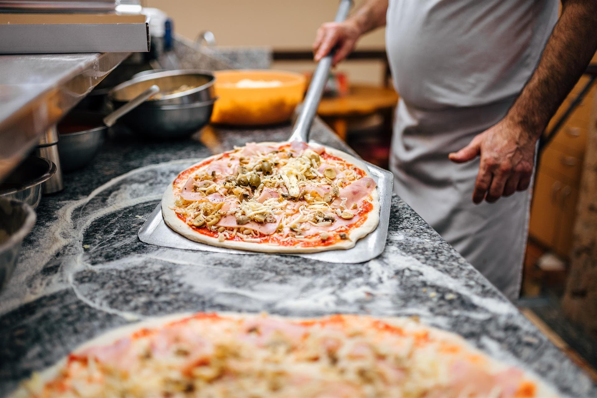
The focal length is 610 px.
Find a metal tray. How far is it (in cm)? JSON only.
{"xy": [343, 257], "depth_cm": 85.3}
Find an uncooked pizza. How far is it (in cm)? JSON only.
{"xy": [275, 199], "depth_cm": 97.3}
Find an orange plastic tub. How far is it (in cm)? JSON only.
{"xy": [256, 96], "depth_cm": 140.5}
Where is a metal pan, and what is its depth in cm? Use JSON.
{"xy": [168, 86], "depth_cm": 142.5}
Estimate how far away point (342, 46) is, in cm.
142.2
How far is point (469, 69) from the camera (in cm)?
117.8
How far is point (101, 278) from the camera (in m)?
0.82
